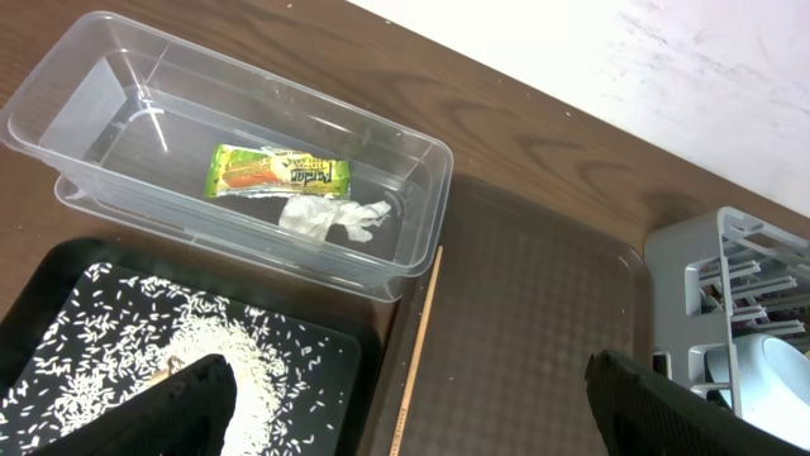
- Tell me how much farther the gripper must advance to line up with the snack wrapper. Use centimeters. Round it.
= 32
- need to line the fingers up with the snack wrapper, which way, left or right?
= left
